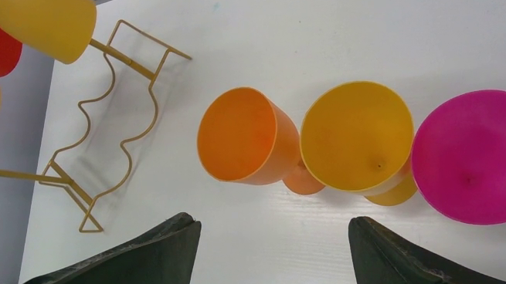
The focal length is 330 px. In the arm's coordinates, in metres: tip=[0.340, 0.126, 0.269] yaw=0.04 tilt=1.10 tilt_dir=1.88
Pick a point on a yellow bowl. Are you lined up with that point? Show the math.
Yellow bowl: at (357, 127)
Going straight down, the gripper lands at: (380, 228)
Gap right in the picture ≈ 0.004 m
Gap up in the picture ≈ 0.086 m
Picture right, in the arm's axes = (cos(yaw), sin(yaw)) = (cos(0.04), sin(0.04)) = (0.999, 0.040)
Picture up, in the arm's axes = (-sin(yaw), cos(yaw)) = (-0.040, 0.999)
Move = gap right × picture right + gap up × picture up = 0.004 × (0.999, 0.040) + 0.086 × (-0.040, 0.999) = (0.001, 0.086) m
Target = tip + move = (0.340, 0.126) + (0.001, 0.086) = (0.341, 0.212) m
Length of the move = √(0.001² + 0.086²) = 0.086 m
Lined up (within 0.02 m)? 0.086 ≥ 0.02, so no
